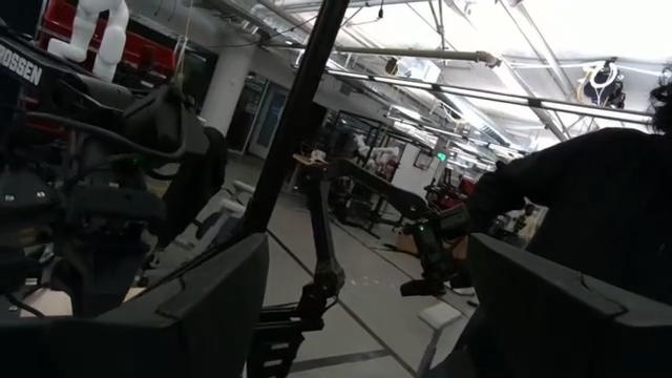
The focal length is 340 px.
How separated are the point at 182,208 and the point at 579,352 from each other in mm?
2167

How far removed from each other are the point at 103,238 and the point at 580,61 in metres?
4.568

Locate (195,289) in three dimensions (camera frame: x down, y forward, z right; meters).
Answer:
(0.020, 0.068, -0.029)

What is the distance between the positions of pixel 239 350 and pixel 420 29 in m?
4.740

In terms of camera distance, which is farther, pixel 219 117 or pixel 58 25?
pixel 219 117

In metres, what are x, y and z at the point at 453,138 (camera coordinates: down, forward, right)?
(-0.847, 5.319, 1.799)

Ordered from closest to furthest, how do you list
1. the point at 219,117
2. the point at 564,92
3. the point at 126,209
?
the point at 126,209, the point at 564,92, the point at 219,117

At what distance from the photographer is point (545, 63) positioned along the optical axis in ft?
12.171

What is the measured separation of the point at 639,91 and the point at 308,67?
4.392 meters

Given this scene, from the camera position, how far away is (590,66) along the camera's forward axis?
11.664 ft

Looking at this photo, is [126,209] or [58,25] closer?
[126,209]

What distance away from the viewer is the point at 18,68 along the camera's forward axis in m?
0.366

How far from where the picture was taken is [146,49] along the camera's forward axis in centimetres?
395.7

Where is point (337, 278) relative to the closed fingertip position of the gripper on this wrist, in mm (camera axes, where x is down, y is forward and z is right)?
(188, 702, -12)

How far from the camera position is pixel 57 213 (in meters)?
0.292

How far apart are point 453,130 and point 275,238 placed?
10.826 feet

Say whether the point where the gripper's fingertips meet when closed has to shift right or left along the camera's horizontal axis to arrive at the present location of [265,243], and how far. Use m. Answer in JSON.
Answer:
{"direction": "left", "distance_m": 0.032}

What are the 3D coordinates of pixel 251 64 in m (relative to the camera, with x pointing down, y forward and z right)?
(-1.951, 5.183, -1.328)

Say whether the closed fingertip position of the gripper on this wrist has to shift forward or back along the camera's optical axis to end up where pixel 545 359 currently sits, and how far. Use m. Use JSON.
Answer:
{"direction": "back", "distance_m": 0.037}

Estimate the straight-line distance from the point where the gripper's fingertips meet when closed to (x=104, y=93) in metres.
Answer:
0.393

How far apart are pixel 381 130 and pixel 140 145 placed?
5.323 meters

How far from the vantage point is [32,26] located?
140.29 inches

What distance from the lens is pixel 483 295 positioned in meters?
0.096

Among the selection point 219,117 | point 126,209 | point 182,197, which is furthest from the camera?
point 219,117

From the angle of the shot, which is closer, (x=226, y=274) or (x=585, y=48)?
(x=226, y=274)

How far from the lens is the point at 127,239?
11.61 inches

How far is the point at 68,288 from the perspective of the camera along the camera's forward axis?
306mm
